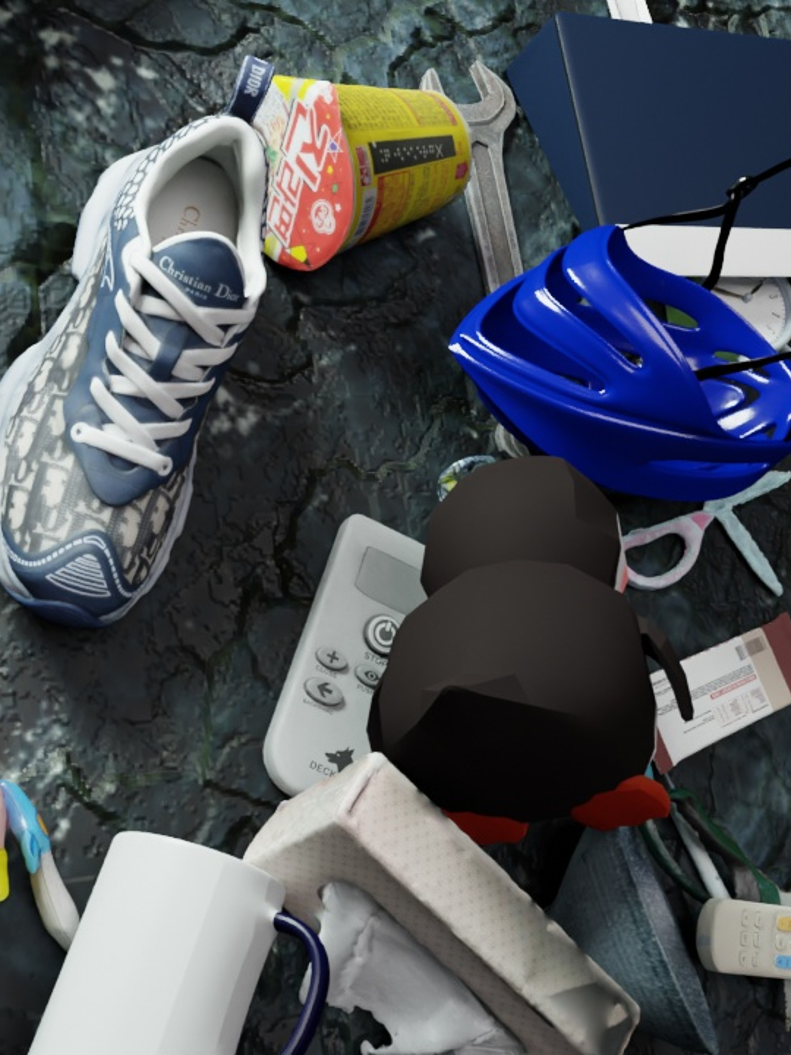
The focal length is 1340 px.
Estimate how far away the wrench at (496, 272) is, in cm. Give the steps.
Edge pixels: (436, 72), (514, 455)
Physical size across the view ≈ 23.9 cm
Size in the image = √((514 − 436)² + (455 − 72)²) = 391 px
Distance = focal length × physical size / size in the image = 1340 × 23.9 / 391 = 81.9 cm
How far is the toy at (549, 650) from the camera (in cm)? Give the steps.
Edge pixels: (518, 457), (518, 841)
Physical size across the view ≈ 18.6 cm
Size in the image = 841 − 457 = 384 px
Distance = focal length × physical size / size in the image = 1340 × 18.6 / 384 = 64.9 cm
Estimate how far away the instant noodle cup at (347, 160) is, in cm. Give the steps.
Edge pixels: (265, 155), (471, 155)
Physical size across the view ≈ 11.4 cm
Size in the image = 471 − 265 = 206 px
Distance = focal length × physical size / size in the image = 1340 × 11.4 / 206 = 74.2 cm
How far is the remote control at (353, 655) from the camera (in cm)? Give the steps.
Edge pixels: (392, 528), (296, 794)
Physical size across the view ≈ 14.6 cm
Size in the image = √((392 − 296)² + (794 − 528)²) = 283 px
Distance = focal length × physical size / size in the image = 1340 × 14.6 / 283 = 69.1 cm
